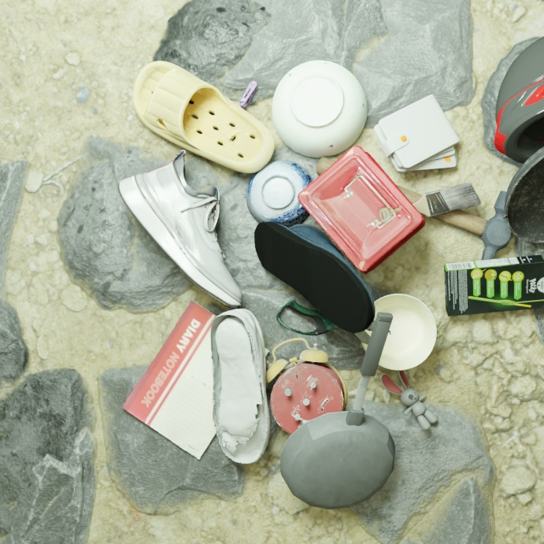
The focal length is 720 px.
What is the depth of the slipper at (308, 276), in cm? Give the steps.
Edges: (257, 224), (374, 317)
Real span parallel to the image plane: about 22.2 cm
Span in the image = sqrt((374 - 257)^2 + (317 - 224)^2) = 149 px
Depth = focal length * real span / span in the image = 720 * 22.2 / 149 = 107.3 cm
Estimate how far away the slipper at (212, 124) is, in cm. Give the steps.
Edges: (135, 80), (271, 159)
Real span parallel to the image plane: about 24.4 cm
Span in the image = sqrt((271 - 135)^2 + (159 - 80)^2) = 157 px
Depth = focal length * real span / span in the image = 720 * 24.4 / 157 = 111.9 cm
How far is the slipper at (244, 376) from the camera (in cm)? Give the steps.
Edges: (236, 308), (244, 464)
Real span parallel to the image plane: about 24.0 cm
Span in the image = sqrt((244 - 236)^2 + (464 - 308)^2) = 156 px
Depth = focal length * real span / span in the image = 720 * 24.0 / 156 = 110.8 cm
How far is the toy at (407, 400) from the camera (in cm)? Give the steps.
Edges: (385, 374), (428, 431)
Real span parallel to the image plane: about 11.2 cm
Span in the image = sqrt((428 - 385)^2 + (431 - 374)^2) = 71 px
Depth = focal length * real span / span in the image = 720 * 11.2 / 71 = 113.6 cm
